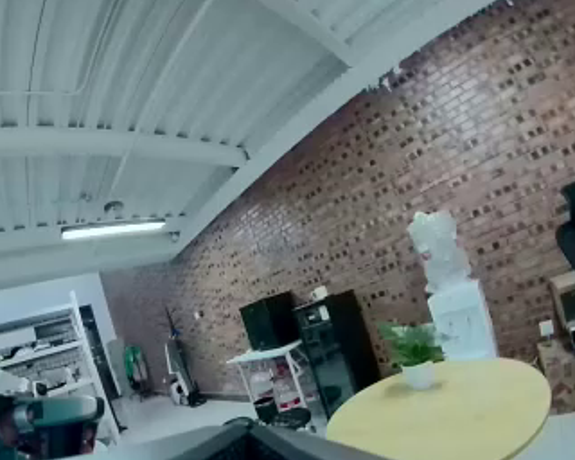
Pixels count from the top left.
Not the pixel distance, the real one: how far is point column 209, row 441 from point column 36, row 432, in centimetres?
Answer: It's about 30.2 cm.
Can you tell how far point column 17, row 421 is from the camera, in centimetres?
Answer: The depth is 16.7 cm.
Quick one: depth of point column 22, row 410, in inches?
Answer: Looks like 7.0 in.
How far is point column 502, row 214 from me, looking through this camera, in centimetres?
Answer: Approximately 190.8 cm.
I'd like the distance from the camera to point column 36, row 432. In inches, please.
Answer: Point column 36, row 432 sits about 6.6 in away.
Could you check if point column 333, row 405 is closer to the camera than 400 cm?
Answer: Yes.
